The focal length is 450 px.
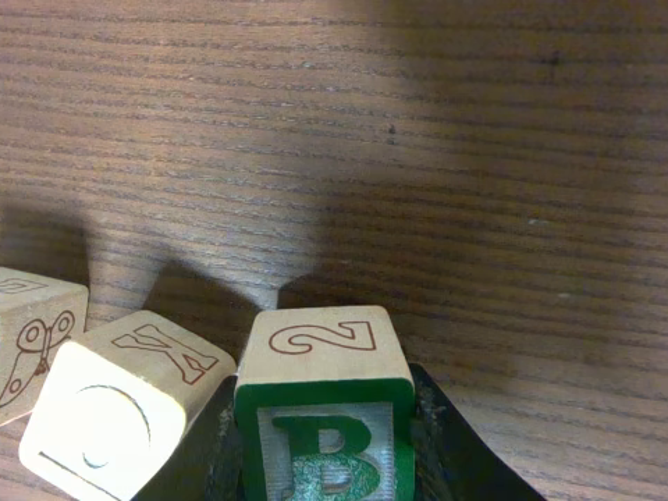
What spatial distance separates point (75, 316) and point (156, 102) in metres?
0.058

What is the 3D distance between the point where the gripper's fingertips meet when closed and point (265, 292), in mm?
31

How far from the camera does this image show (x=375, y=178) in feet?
0.350

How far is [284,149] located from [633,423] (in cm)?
10.2

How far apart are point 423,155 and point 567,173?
31 mm

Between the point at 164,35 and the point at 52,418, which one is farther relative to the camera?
the point at 164,35

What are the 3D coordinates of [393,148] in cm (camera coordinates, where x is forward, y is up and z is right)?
(10.6, 2.4, 1.4)

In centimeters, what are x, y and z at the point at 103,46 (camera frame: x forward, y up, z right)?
(11.1, 5.2, -5.9)

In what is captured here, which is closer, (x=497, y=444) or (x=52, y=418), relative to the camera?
(x=52, y=418)

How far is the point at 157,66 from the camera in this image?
0.110 m

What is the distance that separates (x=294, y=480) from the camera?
0.256 feet

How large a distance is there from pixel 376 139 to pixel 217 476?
7.7 cm

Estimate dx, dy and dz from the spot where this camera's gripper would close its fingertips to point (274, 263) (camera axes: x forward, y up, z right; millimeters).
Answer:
(16, 31, -10)

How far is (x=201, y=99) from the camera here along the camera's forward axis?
0.360 ft

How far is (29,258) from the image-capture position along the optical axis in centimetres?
11.8

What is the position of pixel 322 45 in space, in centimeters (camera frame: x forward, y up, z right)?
(10.6, 4.8, -0.3)

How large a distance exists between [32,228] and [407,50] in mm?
106

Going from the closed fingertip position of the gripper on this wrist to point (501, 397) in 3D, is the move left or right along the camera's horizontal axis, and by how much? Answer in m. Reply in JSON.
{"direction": "right", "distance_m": 0.044}

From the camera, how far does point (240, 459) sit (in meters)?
0.077

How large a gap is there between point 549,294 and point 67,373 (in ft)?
0.341

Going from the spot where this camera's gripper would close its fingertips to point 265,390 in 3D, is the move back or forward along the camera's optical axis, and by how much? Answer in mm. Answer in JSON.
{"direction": "back", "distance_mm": 21}

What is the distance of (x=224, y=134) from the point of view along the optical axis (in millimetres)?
110

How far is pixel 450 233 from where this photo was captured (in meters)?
0.106

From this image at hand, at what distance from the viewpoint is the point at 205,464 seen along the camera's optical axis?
0.200ft
